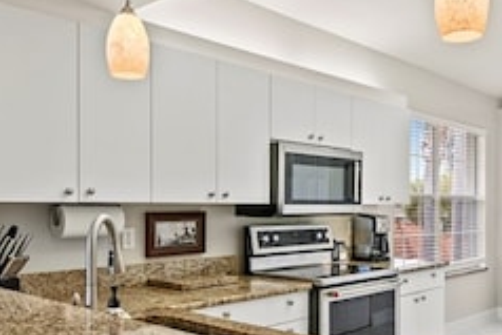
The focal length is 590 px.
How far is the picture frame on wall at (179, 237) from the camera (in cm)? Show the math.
Edges: (144, 234), (206, 234)
Actual span ≈ 34.9 cm
Span in the image = 206 − 144 = 62 px
Depth = focal length × actual span ÷ span in the image = 590 × 34.9 ÷ 62 = 332.1 cm
